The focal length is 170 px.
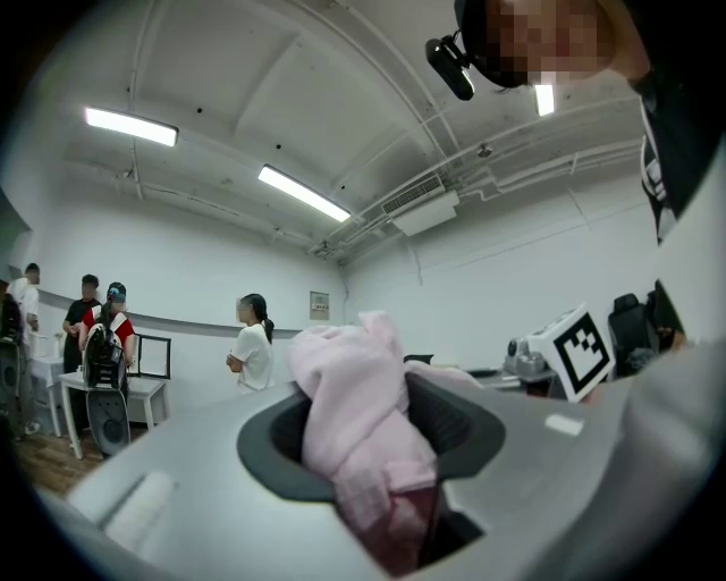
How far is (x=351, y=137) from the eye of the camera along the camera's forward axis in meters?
1.630

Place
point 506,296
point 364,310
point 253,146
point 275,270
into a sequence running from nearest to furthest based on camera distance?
1. point 253,146
2. point 506,296
3. point 275,270
4. point 364,310

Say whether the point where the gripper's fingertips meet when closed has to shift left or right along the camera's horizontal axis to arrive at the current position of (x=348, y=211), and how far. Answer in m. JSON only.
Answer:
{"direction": "left", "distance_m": 0.239}

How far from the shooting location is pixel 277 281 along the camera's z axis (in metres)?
2.662

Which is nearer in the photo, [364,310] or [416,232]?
[416,232]

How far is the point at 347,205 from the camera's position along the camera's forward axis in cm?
265.4

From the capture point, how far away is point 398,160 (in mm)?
1965

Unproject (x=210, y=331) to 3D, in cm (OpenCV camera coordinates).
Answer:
(-210.8, 57.5, 179.1)

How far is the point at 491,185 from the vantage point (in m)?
1.840

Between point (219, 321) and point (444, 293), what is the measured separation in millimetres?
3210

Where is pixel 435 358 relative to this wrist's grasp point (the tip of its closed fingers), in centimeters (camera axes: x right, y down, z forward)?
(98.6, 95.0, 218.5)

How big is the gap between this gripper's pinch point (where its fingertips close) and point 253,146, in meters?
2.477

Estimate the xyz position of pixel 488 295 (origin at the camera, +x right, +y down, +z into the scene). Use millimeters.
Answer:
(1619, 84, 1998)

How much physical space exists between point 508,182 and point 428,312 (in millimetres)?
2062

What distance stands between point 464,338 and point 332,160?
9.700 feet

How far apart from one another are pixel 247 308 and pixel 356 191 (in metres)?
2.241

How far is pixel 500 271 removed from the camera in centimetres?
192.9

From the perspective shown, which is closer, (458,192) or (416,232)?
(458,192)

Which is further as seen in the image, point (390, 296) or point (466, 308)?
point (390, 296)

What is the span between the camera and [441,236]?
2.556m

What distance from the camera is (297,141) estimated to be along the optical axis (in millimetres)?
1554

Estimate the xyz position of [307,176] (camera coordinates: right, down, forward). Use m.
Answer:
(-0.792, -1.522, 1.986)

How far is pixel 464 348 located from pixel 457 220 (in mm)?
1933

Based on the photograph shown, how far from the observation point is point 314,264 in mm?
3338

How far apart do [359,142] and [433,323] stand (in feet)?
8.692

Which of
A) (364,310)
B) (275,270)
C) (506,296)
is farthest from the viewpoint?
(364,310)

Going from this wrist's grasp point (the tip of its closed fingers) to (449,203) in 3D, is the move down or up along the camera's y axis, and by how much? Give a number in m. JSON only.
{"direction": "up", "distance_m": 1.189}
